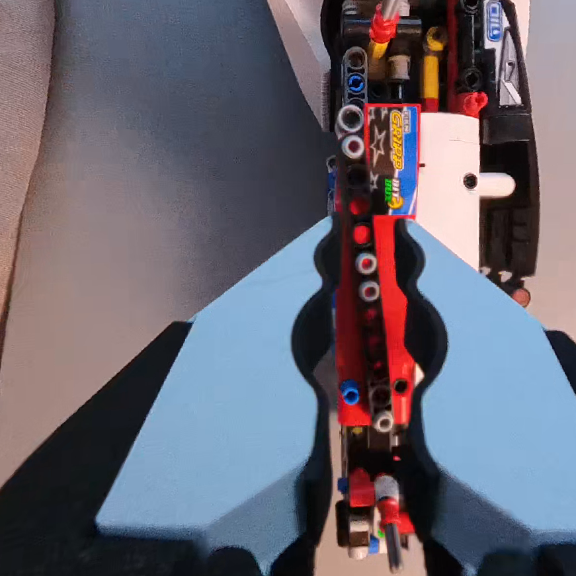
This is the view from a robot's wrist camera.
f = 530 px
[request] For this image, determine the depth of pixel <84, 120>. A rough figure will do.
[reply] About 29cm.
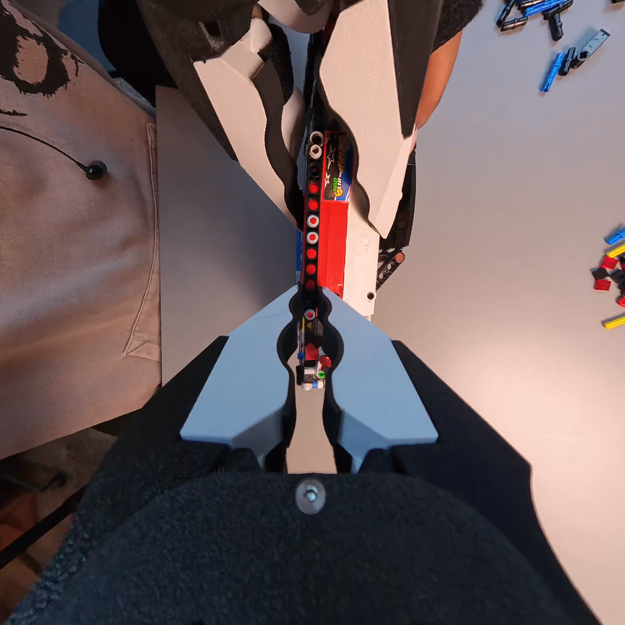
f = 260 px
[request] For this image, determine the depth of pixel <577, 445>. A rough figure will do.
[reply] About 23cm.
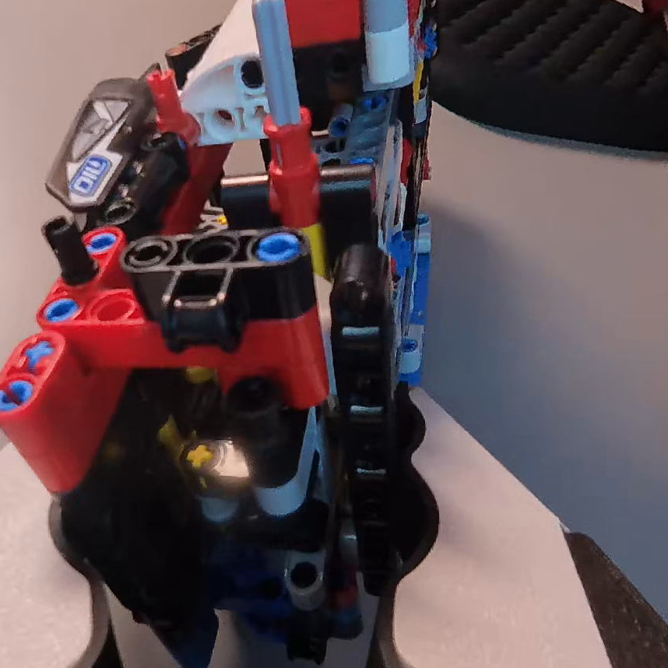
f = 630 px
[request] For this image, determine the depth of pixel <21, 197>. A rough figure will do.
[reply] About 22cm.
